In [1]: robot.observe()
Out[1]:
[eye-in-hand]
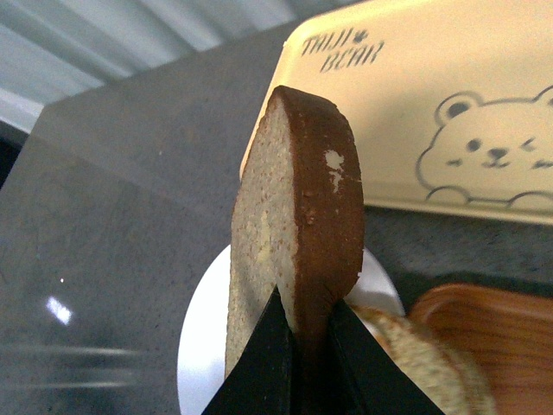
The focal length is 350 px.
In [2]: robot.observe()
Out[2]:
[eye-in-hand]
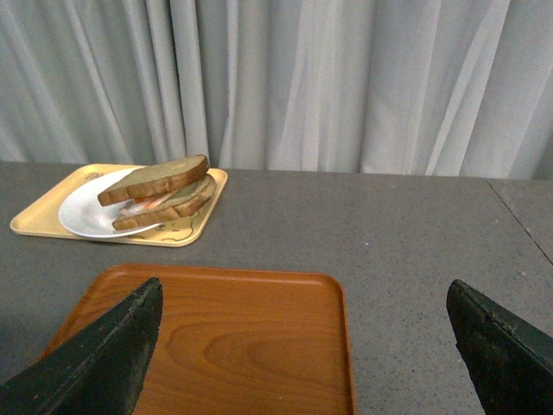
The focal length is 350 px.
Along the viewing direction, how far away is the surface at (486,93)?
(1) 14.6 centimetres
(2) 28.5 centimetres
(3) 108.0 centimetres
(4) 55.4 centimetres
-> 4
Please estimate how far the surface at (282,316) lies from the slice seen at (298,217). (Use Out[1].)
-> 2.3 centimetres
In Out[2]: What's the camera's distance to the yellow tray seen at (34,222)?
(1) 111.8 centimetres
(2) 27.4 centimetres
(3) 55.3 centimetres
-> 3
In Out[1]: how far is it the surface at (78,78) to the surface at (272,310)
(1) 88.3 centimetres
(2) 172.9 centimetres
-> 1
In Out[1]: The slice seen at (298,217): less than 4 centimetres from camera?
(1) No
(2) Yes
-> 1
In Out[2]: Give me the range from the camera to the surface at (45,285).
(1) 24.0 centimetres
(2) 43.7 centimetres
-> 2
